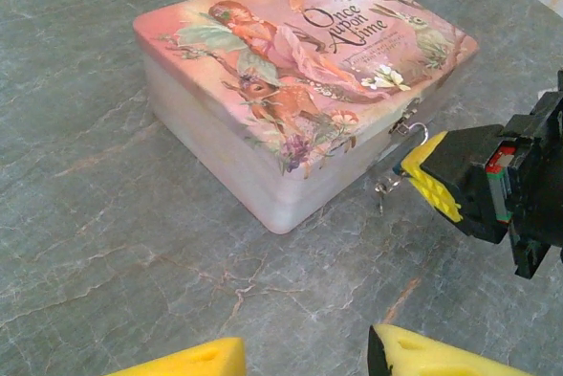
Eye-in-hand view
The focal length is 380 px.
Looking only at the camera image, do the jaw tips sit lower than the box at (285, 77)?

Yes.

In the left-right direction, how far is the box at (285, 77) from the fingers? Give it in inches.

My estimate is 0.6 in to the left.

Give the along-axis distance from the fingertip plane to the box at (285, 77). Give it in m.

About 0.205 m along the axis.

